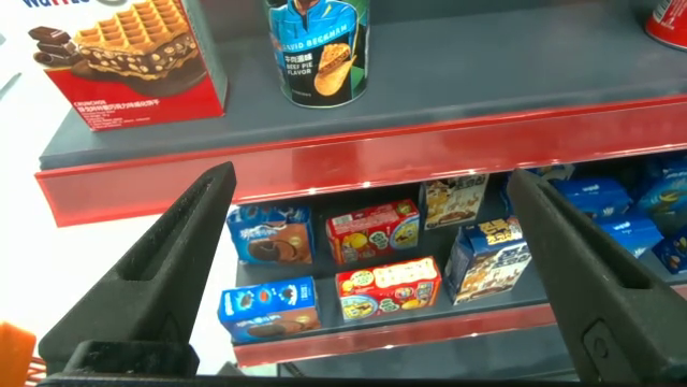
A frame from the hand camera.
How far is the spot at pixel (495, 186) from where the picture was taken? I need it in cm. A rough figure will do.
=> about 68 centimetres
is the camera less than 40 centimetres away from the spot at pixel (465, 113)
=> yes
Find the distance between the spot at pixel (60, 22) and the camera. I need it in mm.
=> about 188 millimetres
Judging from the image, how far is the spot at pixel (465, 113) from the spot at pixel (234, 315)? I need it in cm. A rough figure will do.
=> about 41 centimetres
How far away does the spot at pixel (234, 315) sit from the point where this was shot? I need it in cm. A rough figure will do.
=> about 49 centimetres
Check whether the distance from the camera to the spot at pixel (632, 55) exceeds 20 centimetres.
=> yes
